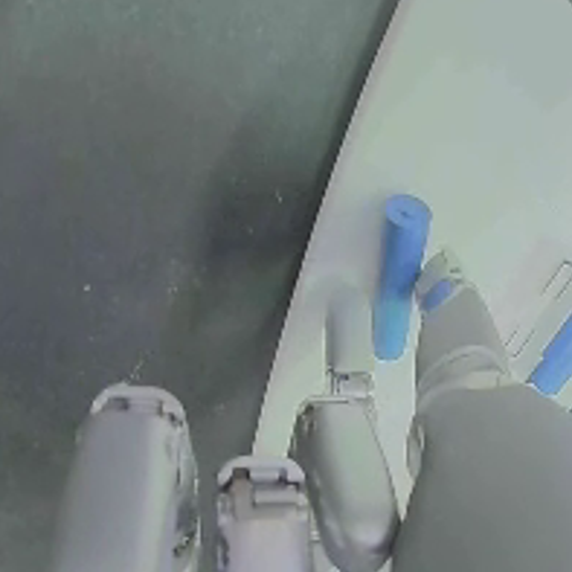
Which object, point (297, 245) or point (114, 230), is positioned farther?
point (297, 245)

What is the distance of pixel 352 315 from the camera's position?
0.129 meters

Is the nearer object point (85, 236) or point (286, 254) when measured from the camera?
point (85, 236)

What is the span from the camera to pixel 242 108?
0.097 metres

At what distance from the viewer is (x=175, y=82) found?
0.288 feet

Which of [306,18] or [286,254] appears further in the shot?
[286,254]

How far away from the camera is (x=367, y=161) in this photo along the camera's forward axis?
0.110 m

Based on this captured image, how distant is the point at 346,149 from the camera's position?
107mm

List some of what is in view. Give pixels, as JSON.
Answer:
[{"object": "small blue bar", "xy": [402, 254]}]

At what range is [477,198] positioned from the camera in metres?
0.132

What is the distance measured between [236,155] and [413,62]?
0.159 feet

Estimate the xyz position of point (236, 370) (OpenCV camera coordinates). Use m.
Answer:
(-0.018, 0.024, 0.145)

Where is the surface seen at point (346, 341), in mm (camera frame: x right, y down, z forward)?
(19, 14, 125)

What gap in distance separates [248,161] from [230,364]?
6.2 centimetres

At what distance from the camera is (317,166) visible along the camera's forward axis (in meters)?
0.113

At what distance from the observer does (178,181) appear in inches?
3.97

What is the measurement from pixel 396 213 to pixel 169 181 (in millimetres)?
62

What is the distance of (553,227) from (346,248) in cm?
10.5
